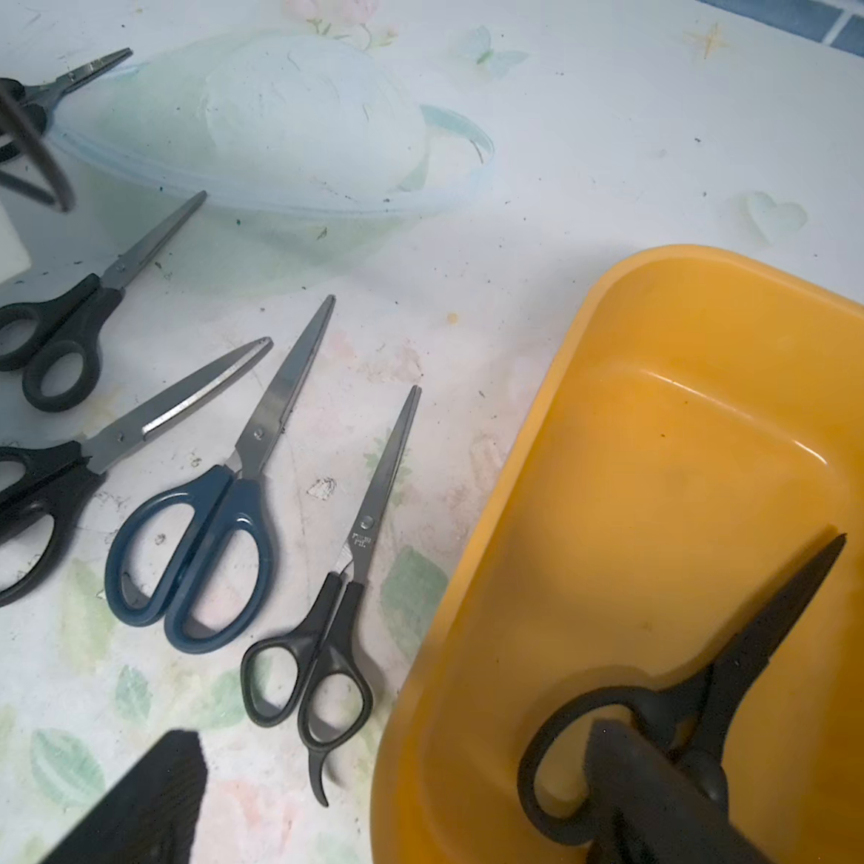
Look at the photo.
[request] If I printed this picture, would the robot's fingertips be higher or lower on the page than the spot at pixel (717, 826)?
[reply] higher
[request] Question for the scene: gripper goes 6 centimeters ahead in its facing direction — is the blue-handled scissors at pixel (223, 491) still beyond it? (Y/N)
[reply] Y
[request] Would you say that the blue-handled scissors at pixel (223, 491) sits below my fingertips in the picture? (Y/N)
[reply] N
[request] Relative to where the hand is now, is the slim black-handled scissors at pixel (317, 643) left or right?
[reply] left
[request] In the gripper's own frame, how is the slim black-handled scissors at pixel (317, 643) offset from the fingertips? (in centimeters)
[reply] 2.7 to the left; 6.8 down; 9.0 forward
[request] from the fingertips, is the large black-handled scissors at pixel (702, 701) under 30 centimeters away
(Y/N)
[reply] Y
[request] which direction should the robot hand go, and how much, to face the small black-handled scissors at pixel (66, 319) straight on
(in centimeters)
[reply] 16.0 to the left; 3.4 up
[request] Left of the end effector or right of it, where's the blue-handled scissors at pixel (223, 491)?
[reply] left
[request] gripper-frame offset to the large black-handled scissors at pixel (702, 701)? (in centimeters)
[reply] 12.4 to the right; 7.7 down; 7.3 forward
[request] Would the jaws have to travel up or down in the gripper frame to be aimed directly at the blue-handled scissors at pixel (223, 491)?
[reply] down
